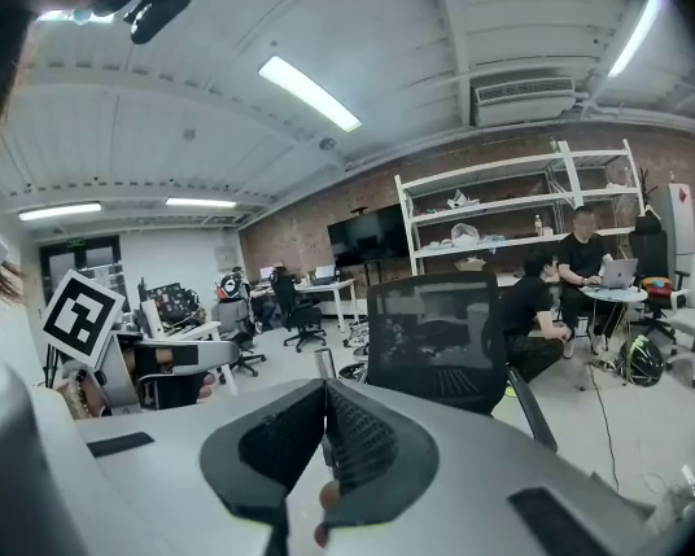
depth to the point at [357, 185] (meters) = 3.48
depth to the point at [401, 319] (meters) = 0.75
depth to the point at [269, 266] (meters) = 4.93
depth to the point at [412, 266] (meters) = 2.45
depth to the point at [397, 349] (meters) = 0.72
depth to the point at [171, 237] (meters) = 3.88
